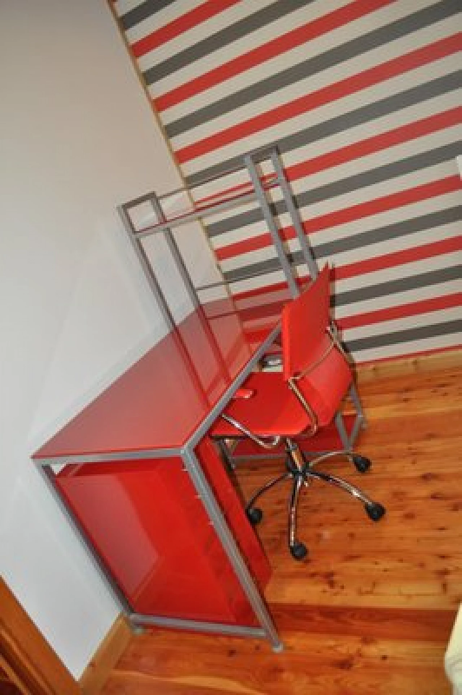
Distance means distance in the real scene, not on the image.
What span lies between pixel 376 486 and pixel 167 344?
1.14 m

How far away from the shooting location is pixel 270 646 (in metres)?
1.65

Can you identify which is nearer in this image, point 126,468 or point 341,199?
point 126,468

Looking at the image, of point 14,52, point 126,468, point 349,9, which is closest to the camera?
point 126,468

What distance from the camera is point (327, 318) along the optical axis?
191cm

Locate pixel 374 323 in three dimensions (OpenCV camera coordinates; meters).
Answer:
(0.81, -0.14, 2.79)

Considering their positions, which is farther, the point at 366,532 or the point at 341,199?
the point at 341,199

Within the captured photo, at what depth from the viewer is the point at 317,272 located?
2277 mm

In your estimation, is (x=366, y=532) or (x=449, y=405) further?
(x=449, y=405)

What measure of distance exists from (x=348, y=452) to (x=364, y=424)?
0.40m

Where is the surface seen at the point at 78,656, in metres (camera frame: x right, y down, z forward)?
(-0.54, 1.09, 1.73)

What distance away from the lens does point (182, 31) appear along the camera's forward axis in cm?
251

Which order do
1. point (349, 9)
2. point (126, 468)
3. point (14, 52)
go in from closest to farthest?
point (126, 468)
point (14, 52)
point (349, 9)

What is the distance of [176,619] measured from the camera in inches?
70.1

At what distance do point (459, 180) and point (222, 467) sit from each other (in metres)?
1.77

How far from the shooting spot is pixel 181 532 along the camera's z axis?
5.07ft

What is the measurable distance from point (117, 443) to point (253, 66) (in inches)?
78.7

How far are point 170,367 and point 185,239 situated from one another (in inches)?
39.9

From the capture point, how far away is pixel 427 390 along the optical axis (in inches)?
103

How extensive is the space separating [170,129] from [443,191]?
4.88 feet

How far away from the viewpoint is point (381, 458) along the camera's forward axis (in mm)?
2275

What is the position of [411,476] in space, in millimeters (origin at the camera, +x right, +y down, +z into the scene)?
(772, 549, 2098)

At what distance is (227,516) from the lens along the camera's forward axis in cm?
162
